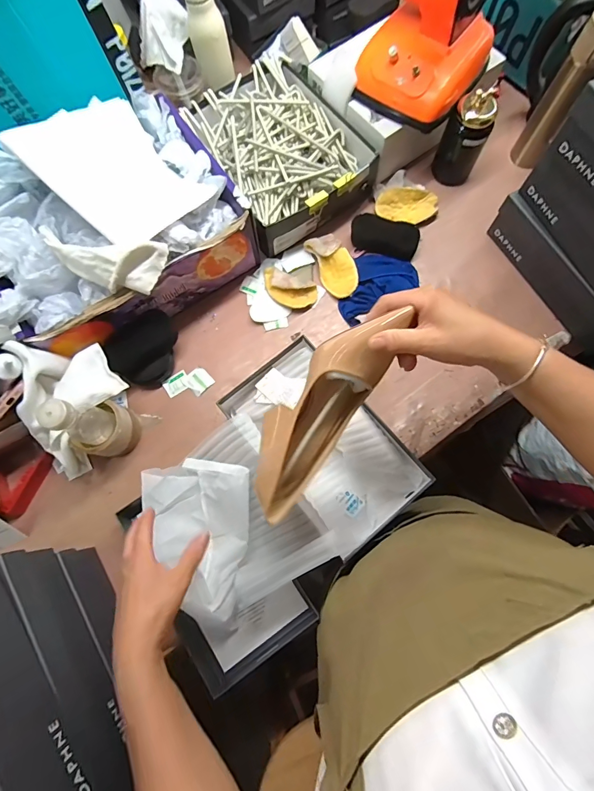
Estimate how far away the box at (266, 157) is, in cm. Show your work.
Edges: (237, 79), (328, 224)
Real span ≈ 32.7 cm
Span in the image = √((328 - 237)² + (224 - 79)²) = 171 px
Focal length ≈ 380 px
Distance from the camera = focal length · real span / span in the image = 380 · 32.7 / 171 = 72.7 cm
